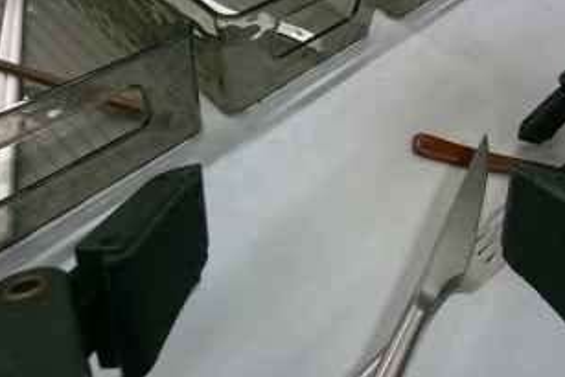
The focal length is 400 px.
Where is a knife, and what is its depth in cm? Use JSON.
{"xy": [451, 251], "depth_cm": 21.3}
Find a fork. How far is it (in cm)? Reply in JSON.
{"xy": [488, 260], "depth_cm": 22.8}
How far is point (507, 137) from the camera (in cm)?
28.9
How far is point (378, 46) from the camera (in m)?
0.330
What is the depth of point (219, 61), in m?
0.229
